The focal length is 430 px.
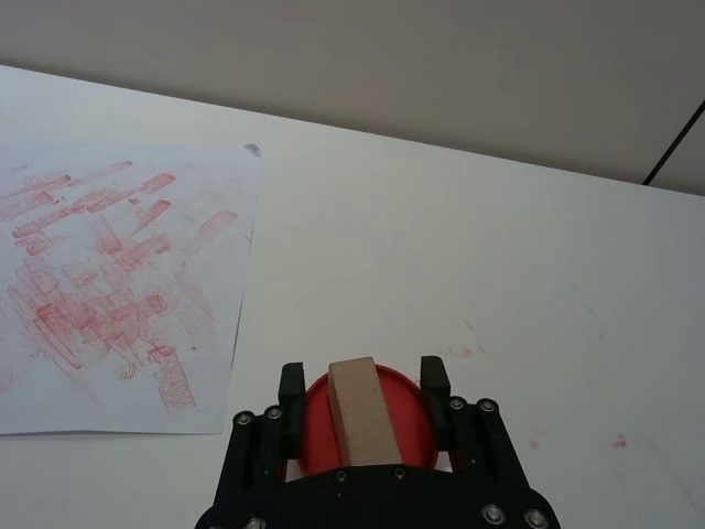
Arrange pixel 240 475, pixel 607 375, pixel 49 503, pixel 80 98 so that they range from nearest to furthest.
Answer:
pixel 240 475 < pixel 49 503 < pixel 607 375 < pixel 80 98

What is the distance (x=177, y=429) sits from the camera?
18.5 centimetres

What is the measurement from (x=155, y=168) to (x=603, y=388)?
298 millimetres

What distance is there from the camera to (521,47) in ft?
0.973

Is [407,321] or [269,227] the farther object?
[269,227]

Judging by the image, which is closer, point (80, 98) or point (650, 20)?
point (650, 20)

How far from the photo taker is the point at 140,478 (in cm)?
17.1

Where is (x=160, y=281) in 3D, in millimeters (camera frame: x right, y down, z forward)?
(-104, 9, 231)

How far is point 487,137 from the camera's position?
1.140ft

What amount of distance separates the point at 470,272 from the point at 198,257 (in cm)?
16.0

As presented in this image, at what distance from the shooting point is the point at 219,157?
299 mm

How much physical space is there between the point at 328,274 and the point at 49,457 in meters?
0.150

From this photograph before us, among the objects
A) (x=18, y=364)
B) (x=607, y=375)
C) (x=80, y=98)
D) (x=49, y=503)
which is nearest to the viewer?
(x=49, y=503)

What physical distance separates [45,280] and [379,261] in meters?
0.179

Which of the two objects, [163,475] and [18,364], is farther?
[18,364]

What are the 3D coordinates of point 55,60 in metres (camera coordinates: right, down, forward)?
(-0.241, -0.165, 0.345)

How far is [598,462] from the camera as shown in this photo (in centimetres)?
20.0

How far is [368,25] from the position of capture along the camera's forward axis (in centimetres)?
29.8

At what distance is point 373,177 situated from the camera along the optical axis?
30.4cm

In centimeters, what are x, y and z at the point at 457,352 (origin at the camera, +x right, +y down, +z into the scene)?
(5.4, 4.6, 22.8)

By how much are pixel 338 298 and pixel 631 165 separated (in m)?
0.280

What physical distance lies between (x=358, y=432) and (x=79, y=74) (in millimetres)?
371

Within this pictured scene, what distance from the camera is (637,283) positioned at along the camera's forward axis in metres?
0.273
